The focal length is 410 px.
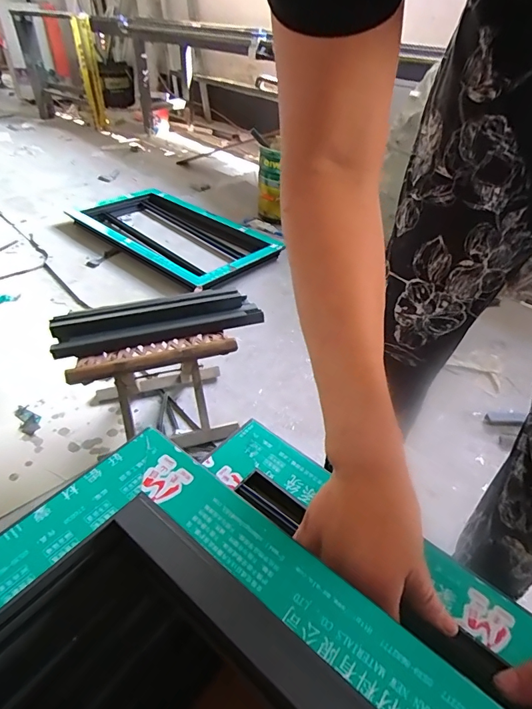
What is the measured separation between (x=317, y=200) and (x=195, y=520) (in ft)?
0.763

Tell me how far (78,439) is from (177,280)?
2.490ft

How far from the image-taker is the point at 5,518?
31.40 inches

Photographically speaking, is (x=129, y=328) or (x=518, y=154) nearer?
(x=518, y=154)

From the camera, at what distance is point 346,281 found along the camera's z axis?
0.292 meters

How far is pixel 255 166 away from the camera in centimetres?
268.7

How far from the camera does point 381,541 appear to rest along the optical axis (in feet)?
0.886

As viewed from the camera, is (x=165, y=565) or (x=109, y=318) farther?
(x=109, y=318)

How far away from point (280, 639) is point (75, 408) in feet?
2.385

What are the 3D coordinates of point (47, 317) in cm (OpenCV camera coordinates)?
(-72.3, -12.2, 135.0)

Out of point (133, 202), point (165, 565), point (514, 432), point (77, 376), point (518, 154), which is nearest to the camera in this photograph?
point (518, 154)

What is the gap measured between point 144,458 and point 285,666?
1.527ft

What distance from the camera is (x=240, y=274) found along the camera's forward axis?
1.537m

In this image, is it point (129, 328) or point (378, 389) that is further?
point (129, 328)

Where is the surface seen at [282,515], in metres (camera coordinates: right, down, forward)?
(0.014, 0.137, 0.347)

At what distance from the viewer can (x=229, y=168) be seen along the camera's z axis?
103.60 inches

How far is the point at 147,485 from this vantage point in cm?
28.9

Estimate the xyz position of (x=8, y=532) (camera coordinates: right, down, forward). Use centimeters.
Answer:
(-16.2, 11.2, 25.7)

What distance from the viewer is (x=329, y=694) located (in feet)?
1.793

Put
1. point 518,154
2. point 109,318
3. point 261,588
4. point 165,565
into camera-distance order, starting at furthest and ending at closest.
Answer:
point 109,318, point 165,565, point 518,154, point 261,588

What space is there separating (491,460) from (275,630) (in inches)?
26.39

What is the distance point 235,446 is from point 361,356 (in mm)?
172

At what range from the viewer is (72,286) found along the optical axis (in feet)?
4.793
